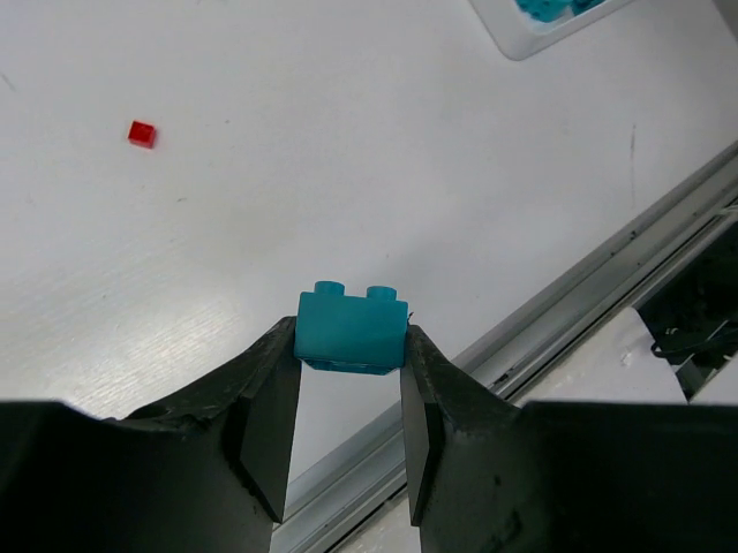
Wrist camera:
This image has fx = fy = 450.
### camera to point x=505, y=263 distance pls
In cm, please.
43.4 cm

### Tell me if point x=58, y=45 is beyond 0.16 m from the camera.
yes

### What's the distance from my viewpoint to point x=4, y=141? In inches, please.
13.1 in

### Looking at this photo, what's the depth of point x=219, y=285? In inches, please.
14.3 in

